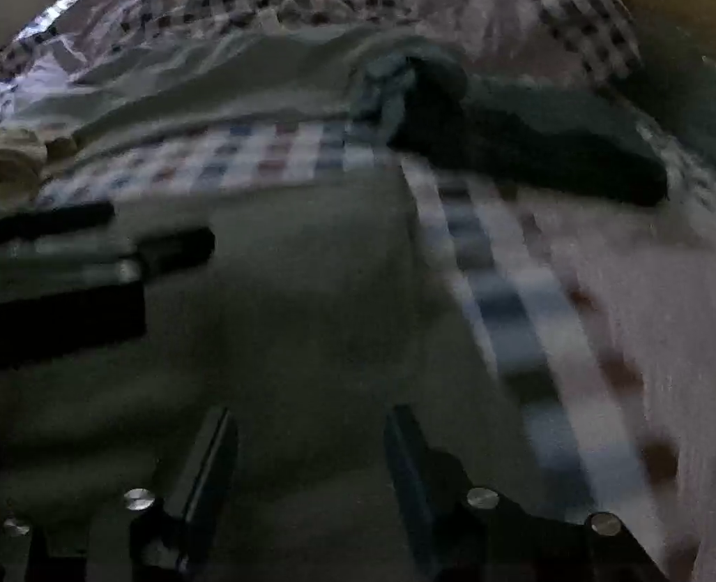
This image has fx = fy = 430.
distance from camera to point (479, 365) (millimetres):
158
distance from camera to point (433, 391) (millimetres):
151
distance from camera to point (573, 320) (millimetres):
196
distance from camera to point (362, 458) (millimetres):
133
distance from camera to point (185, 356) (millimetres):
155
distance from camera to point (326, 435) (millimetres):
138
